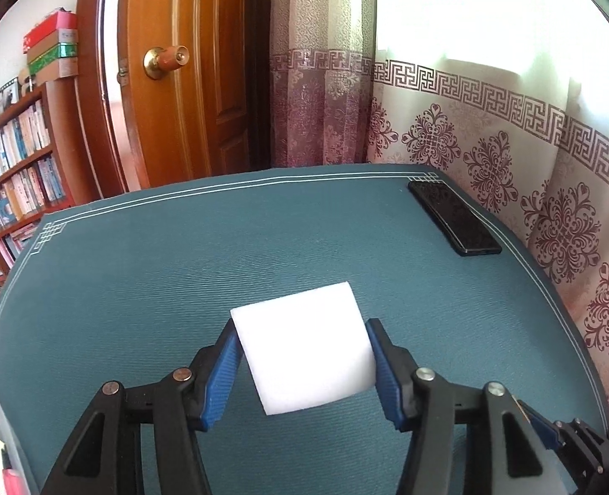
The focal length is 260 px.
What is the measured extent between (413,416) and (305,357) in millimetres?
50

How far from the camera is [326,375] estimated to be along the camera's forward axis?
9.4cm

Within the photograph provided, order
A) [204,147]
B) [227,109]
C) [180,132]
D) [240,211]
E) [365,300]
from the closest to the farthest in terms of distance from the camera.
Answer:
[365,300], [240,211], [180,132], [204,147], [227,109]

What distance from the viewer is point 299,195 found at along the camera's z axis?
13.04 inches

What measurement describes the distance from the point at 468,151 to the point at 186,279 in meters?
0.455

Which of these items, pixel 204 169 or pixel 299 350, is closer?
pixel 299 350

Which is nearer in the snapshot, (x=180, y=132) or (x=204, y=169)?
(x=180, y=132)

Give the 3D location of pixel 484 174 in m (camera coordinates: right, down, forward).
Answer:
(0.298, -0.124, 0.338)

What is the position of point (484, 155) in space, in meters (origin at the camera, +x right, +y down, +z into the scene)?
(0.292, -0.152, 0.324)

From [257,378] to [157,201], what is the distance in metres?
0.320

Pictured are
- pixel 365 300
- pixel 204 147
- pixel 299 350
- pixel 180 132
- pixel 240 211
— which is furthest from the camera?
pixel 204 147

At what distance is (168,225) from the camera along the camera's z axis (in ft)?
0.916

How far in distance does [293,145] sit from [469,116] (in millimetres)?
378

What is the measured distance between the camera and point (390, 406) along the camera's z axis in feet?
0.228

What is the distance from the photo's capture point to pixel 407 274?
23.0cm

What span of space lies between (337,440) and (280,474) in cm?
4.2

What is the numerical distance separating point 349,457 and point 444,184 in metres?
0.399

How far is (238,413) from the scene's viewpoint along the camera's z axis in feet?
0.443

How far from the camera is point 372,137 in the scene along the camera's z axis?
0.460 m

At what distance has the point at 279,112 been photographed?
24.06 inches

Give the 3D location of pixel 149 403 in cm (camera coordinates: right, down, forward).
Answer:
(-5.1, 5.1, 6.1)

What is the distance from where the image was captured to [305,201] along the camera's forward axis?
1.050ft
